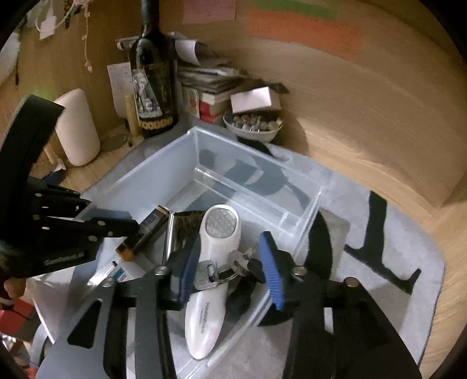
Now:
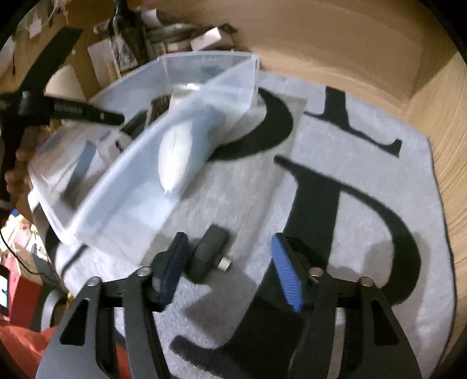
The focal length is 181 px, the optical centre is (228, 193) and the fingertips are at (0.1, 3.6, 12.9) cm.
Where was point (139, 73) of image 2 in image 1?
[160, 156]
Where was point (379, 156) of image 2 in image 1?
[395, 298]
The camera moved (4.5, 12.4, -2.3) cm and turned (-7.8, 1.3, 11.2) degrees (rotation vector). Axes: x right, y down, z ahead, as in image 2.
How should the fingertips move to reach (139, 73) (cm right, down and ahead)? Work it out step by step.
Match in image 1: (160, 156)
Lens distortion: too large to triangulate
Depth by eye ~ 19.0 cm
Right of the camera ~ -12.6 cm
Down from the camera ~ -17.0 cm
Offset = (right, down, depth) - fingertips = (-12.6, -17.0, 19.0) - (0.1, 3.6, 12.9) = (-12.7, -20.6, 6.1) cm
Between the fingers? no
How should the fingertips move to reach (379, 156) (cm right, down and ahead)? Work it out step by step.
Match in image 1: (395, 298)
Lens distortion: too large to triangulate
Depth by eye ~ 16.6 cm
Right of the camera ~ 19.2 cm
Down from the camera ~ -4.8 cm
Offset = (right, down, depth) - fingertips = (19.2, -4.8, 16.6) - (0.1, 3.6, 12.9) = (19.1, -8.4, 3.7) cm
Between the fingers? no
